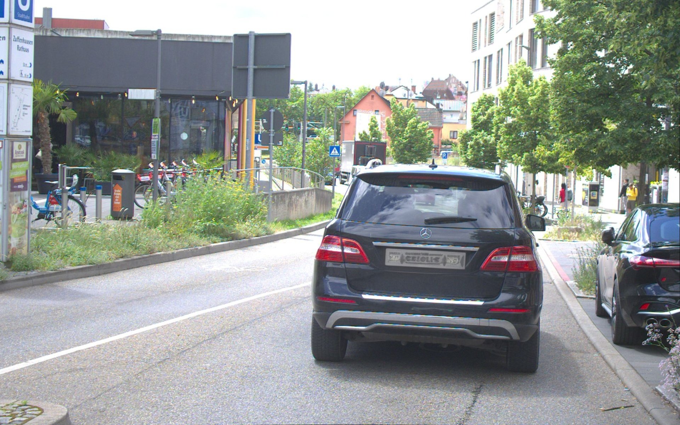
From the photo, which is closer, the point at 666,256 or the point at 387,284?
the point at 387,284

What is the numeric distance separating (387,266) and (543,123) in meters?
42.0

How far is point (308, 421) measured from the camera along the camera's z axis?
7890 mm

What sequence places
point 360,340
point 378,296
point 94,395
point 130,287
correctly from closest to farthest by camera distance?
point 94,395, point 378,296, point 360,340, point 130,287

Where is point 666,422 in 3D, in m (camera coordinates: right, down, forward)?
(2.21, 1.43, 8.17)

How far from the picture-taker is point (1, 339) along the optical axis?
37.3 ft

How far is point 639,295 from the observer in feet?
38.3

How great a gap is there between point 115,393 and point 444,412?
234 centimetres

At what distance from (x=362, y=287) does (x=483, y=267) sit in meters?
0.95

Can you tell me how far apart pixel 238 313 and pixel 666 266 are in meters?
4.81

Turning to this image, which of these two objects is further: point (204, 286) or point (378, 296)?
point (204, 286)

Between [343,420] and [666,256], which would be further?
[666,256]

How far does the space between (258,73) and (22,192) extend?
1765 cm

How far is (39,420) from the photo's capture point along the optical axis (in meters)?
7.18

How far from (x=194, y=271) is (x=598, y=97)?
22.4ft

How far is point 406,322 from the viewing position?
9159 millimetres

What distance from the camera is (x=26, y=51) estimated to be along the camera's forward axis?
54.4ft

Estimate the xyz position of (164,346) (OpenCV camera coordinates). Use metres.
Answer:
(-1.57, 1.25, 11.01)

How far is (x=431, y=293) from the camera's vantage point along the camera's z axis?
30.2 feet

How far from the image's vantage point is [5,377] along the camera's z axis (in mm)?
9253

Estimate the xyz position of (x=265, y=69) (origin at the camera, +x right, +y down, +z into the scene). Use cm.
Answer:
(-200, -384, 3377)

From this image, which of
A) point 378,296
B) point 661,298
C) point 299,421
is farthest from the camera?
point 661,298

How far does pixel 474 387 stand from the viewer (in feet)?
30.9
